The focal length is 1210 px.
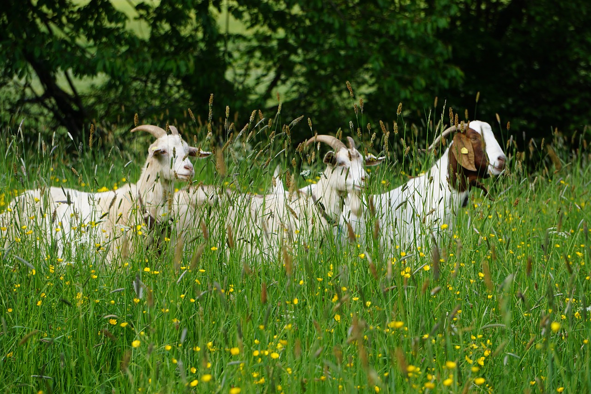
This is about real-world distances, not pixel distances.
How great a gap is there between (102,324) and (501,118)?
20328 millimetres

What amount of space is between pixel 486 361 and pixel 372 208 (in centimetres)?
85

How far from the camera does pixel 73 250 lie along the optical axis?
26.2 ft

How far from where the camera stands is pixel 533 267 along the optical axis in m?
6.48

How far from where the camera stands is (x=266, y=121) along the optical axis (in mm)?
20812

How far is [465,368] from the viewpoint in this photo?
14.7 feet

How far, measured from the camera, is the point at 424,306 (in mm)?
5250

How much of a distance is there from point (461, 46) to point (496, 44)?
895mm

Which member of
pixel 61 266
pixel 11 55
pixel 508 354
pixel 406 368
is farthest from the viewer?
pixel 11 55

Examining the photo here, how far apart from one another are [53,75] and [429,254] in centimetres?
1528

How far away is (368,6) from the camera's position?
20750mm

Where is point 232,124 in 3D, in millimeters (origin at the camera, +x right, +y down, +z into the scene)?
(-321, -372, 6211)

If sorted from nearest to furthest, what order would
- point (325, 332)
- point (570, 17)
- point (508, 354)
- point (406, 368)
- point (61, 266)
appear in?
point (406, 368), point (508, 354), point (325, 332), point (61, 266), point (570, 17)

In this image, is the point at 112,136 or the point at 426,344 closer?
the point at 426,344

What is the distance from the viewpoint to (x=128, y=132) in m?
20.1

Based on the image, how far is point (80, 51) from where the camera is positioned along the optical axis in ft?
57.2

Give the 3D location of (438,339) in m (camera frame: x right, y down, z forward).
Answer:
(0.53, 0.53, 4.48)

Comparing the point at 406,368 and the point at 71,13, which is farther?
the point at 71,13

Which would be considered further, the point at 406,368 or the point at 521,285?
the point at 521,285

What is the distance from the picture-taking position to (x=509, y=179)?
791 centimetres

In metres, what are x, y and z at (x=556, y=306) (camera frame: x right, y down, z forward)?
(1.12, 0.47, 5.20)

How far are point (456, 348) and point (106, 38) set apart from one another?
13446 millimetres

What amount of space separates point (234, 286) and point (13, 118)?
2664 millimetres
